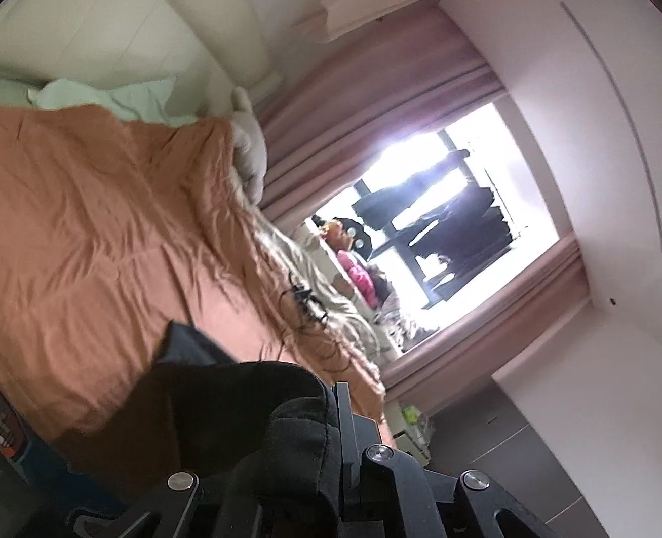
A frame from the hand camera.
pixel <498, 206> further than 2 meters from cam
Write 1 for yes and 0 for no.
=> 1
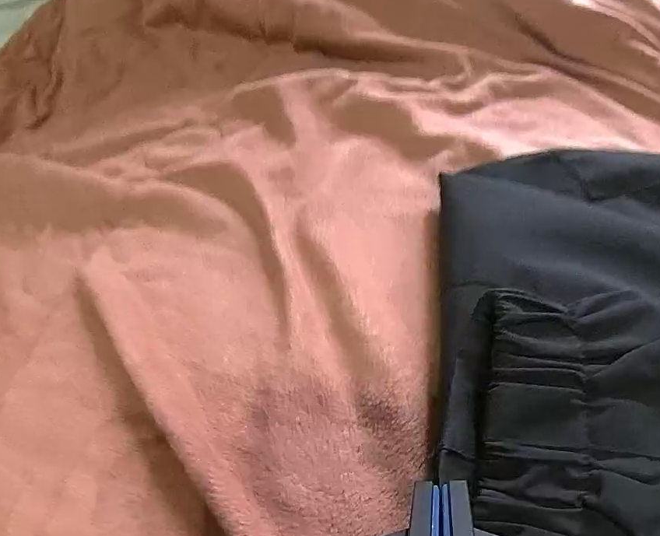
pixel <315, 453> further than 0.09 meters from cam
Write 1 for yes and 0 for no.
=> 1
